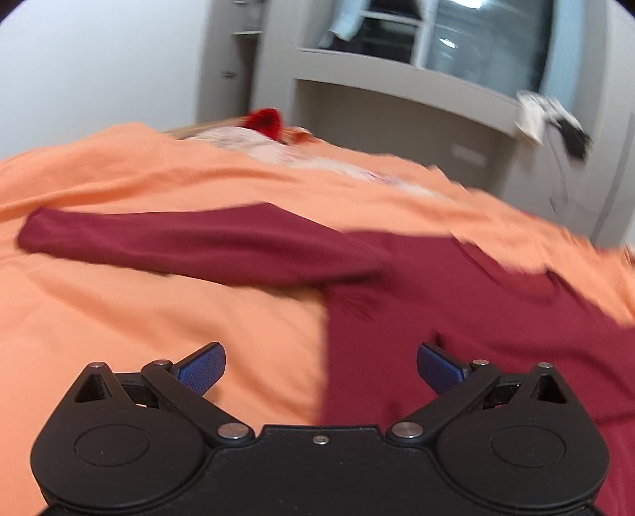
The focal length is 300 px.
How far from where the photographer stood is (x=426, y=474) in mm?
48

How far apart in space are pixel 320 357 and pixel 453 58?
8.295ft

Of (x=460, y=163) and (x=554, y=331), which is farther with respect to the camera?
(x=460, y=163)

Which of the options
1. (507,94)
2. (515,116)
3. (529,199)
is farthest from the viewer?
(507,94)

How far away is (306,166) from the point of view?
2.406 feet

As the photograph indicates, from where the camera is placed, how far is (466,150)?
6.044 feet

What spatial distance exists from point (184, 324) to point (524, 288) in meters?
0.388

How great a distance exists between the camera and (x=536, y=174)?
129.9cm

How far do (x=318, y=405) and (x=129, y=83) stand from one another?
5.573ft

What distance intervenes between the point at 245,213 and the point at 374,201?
0.717 feet

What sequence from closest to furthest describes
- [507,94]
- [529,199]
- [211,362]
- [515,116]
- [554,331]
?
[211,362]
[554,331]
[515,116]
[529,199]
[507,94]

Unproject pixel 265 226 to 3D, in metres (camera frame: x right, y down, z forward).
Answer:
(-0.064, -0.050, 0.313)

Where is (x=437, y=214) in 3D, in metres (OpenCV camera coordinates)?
(0.189, -0.099, 0.466)

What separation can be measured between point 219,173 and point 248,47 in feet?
6.386

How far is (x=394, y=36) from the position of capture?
68.07 inches

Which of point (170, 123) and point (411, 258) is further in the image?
point (170, 123)

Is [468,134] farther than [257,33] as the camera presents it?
Yes

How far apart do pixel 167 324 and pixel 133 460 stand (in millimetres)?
162

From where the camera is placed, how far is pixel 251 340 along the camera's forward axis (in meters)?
0.198

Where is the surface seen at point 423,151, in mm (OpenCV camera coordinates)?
(720, -888, 1957)

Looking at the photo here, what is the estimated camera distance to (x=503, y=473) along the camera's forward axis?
0.043m

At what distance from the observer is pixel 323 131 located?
2.111 metres

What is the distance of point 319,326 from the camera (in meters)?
0.247
